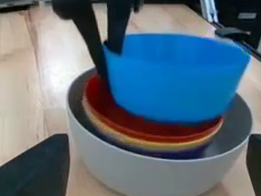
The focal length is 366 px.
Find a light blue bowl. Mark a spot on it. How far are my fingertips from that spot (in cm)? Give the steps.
Where the fingertips would meet: at (161, 154), depth ≈ 11.0 cm
Light blue bowl: at (172, 76), depth ≈ 23.9 cm
Forward = object depth - fingertip depth = 23.9 - 11.0 = 12.9 cm
Right of the fingertips ≈ 1.9 cm
Down from the fingertips ≈ -2.8 cm
Straight-line distance = √(forward² + right² + down²) = √(12.9² + 1.9² + (-2.8)²) = 13.3 cm
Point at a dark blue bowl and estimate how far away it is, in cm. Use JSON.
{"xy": [188, 153], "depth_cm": 26.5}
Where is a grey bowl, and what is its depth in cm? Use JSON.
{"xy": [159, 167], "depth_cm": 25.3}
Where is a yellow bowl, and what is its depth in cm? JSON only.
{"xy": [153, 144], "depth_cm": 25.7}
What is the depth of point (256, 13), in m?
0.857
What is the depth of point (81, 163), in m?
0.320
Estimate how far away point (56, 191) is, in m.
0.093
